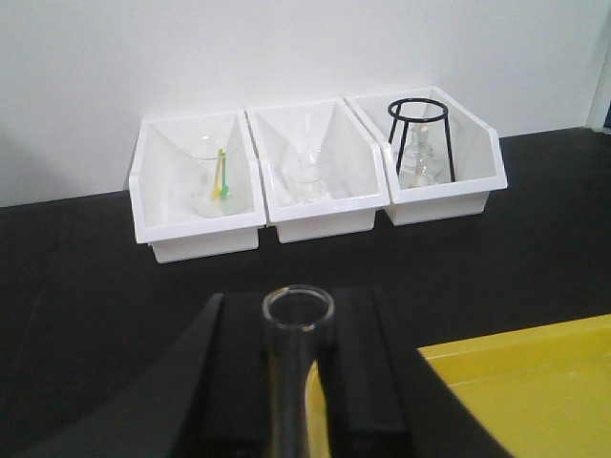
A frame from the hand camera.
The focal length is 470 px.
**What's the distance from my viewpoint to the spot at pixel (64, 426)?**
The spot at pixel (64, 426) sits about 43 centimeters away.

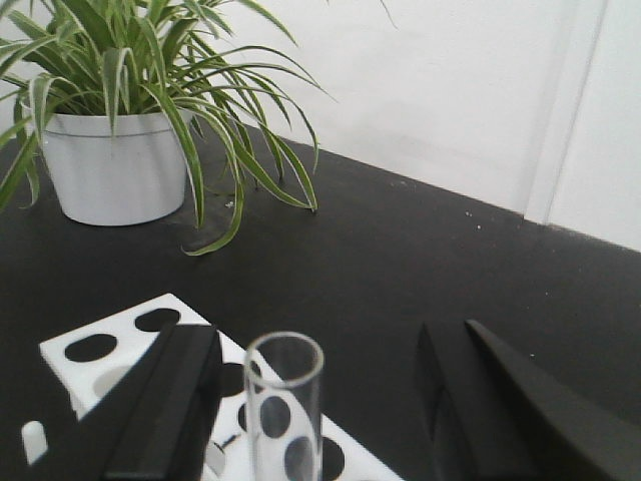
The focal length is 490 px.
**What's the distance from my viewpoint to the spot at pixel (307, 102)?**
The spot at pixel (307, 102) sits about 88 centimeters away.

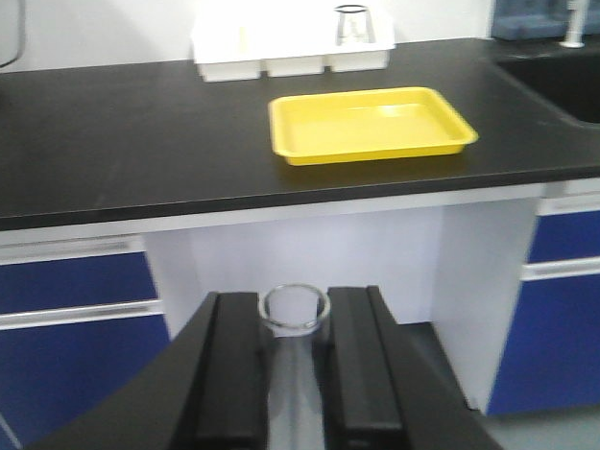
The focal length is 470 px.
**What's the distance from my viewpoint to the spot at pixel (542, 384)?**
The spot at pixel (542, 384) sits about 109 centimeters away.

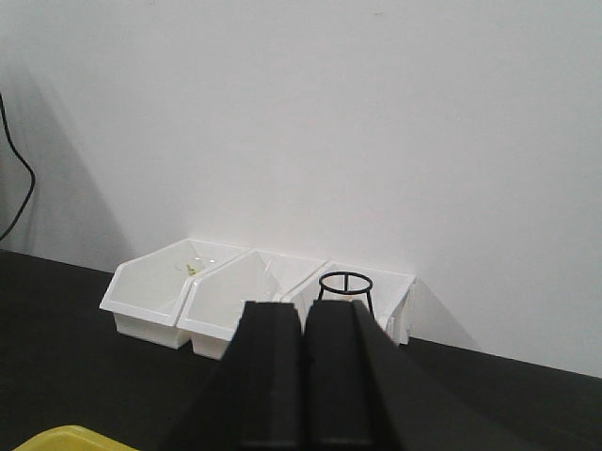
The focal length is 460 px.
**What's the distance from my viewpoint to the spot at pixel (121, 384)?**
The spot at pixel (121, 384) sits about 66 centimeters away.

